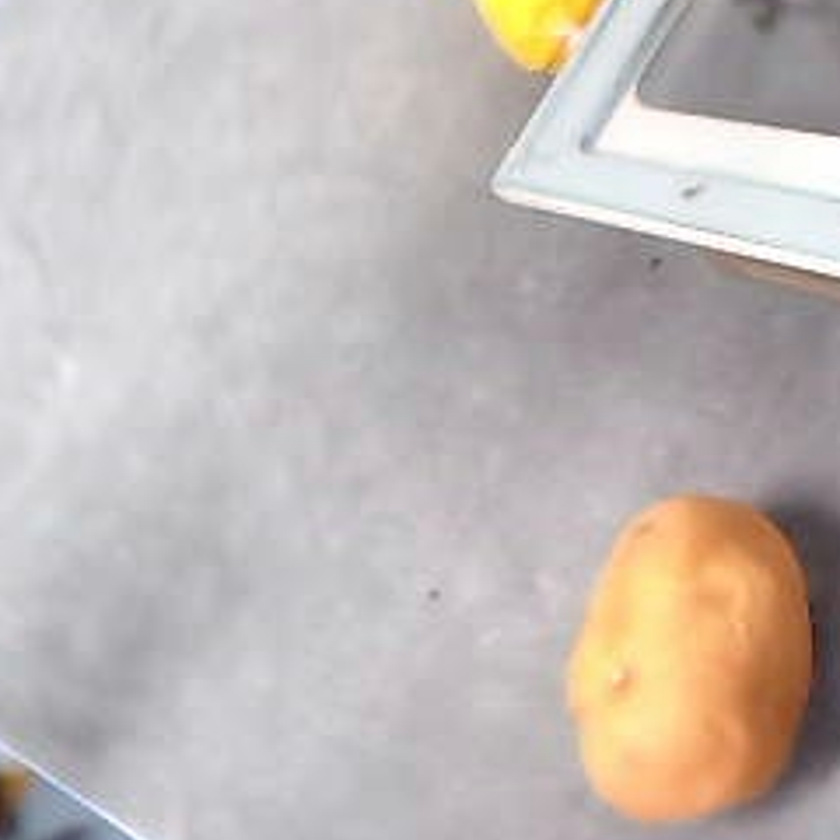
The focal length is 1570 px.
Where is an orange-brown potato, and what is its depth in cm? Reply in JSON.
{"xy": [687, 670], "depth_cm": 40.2}
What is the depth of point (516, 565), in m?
0.52
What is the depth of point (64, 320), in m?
0.73
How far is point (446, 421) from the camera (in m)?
0.57
